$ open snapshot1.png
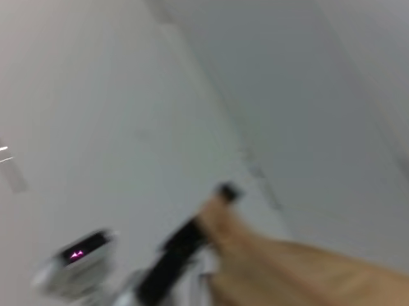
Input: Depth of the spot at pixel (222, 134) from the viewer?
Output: 102.8 cm
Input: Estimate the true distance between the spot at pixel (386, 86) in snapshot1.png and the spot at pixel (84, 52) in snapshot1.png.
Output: 56.3 cm
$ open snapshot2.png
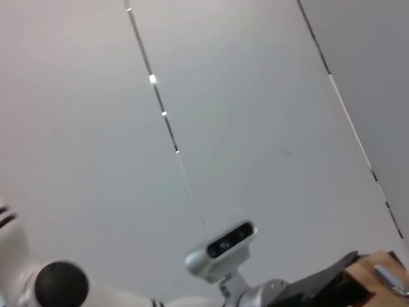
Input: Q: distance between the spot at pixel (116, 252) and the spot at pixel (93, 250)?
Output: 4.8 cm
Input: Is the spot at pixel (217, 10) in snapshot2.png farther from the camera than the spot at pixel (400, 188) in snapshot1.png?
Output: yes
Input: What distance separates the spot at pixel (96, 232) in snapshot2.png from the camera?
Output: 84.1 cm
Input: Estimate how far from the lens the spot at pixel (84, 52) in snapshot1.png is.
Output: 96.0 cm
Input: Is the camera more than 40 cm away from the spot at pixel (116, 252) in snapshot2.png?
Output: yes
